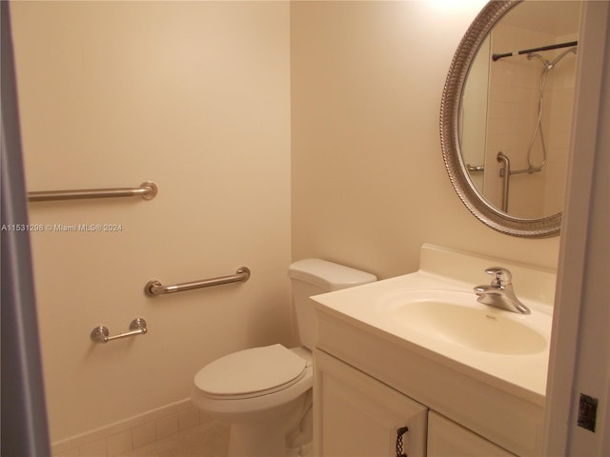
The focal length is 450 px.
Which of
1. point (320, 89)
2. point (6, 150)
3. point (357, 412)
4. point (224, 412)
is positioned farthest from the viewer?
point (320, 89)

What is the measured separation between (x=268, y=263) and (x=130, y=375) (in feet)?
2.57

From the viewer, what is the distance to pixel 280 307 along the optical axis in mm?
2309

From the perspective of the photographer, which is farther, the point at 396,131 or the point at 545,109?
the point at 396,131

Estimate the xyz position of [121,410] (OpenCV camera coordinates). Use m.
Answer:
(-0.78, 0.77, 1.92)

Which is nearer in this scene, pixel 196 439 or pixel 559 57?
pixel 559 57

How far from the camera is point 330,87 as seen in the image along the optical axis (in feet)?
6.30

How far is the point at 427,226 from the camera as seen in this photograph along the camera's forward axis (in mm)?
1567

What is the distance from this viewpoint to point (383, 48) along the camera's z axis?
5.46ft

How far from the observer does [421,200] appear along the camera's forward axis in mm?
1580

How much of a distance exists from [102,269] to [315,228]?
0.92m

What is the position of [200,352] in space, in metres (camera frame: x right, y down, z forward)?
(-0.48, 0.57, 2.08)

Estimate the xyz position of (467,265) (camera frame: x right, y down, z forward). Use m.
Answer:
(0.51, 0.12, 1.42)

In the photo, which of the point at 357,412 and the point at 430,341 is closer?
the point at 430,341

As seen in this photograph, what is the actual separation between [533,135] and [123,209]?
1.48 meters

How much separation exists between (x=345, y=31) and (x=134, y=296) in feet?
4.53

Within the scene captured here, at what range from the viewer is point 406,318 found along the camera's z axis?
130cm

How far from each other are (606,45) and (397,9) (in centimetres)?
122

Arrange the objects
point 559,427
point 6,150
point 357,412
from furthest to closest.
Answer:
1. point 357,412
2. point 559,427
3. point 6,150

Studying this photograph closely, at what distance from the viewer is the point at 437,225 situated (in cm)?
153

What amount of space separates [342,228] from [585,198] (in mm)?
1391

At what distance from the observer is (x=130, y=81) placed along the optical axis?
5.76ft

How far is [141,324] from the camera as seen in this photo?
6.19 ft
